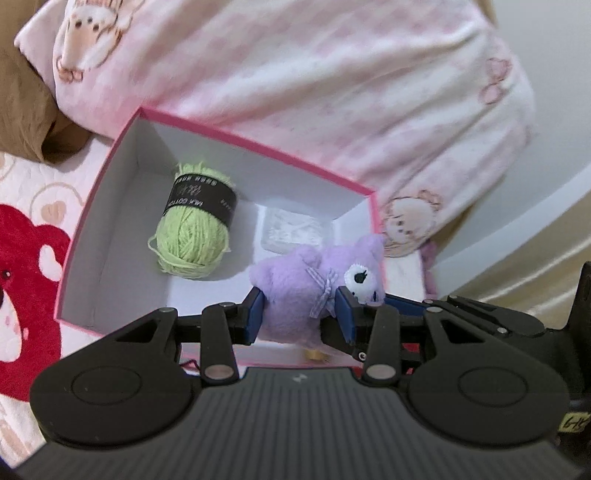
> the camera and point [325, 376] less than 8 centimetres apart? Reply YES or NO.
YES.
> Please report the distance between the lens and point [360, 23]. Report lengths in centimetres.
Roughly 22.5 centimetres.
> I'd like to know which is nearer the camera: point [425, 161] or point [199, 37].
Point [199, 37].
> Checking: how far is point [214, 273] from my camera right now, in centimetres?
Roughly 29.9 centimetres.
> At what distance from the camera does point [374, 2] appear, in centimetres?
Roughly 20.3 centimetres.
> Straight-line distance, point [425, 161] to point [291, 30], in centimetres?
Roughly 22.0 centimetres.
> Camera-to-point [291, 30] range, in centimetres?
Roughly 21.5 centimetres.
